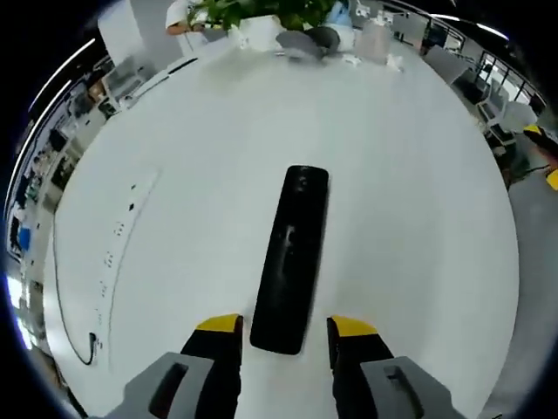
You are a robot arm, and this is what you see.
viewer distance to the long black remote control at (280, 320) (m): 0.12
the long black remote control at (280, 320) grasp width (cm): 4
